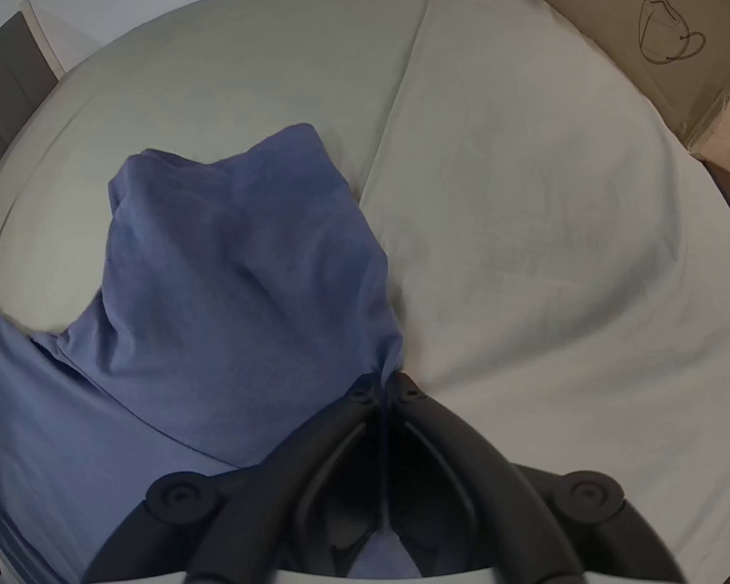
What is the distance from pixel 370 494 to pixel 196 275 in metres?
0.122

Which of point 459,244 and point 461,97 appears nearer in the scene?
point 459,244

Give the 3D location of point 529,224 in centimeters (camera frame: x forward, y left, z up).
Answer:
(14.3, -9.2, 3.6)

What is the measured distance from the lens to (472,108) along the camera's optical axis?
176 mm

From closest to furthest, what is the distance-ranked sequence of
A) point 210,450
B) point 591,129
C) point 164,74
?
point 210,450, point 591,129, point 164,74

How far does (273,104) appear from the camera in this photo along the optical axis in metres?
0.184

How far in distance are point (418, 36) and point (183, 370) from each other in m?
0.350

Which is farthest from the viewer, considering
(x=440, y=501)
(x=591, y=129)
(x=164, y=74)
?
(x=164, y=74)

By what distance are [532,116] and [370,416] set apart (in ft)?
0.769

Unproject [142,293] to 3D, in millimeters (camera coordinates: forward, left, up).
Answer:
(127, 118, -4)

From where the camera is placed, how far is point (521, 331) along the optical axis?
0.125 meters

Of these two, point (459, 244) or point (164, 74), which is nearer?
point (459, 244)

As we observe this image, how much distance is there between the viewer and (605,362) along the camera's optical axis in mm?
116

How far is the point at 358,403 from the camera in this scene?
3.46 inches

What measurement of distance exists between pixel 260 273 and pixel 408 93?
16.9cm

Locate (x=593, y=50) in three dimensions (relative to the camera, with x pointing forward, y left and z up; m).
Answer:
(0.248, -0.361, 0.369)

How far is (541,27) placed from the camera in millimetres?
258

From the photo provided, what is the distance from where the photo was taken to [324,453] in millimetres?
66

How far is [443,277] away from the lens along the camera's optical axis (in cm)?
13.5

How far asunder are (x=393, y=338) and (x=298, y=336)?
1.63 inches

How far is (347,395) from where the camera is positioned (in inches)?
3.67

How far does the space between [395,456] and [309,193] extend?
0.129 m

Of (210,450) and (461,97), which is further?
(461,97)
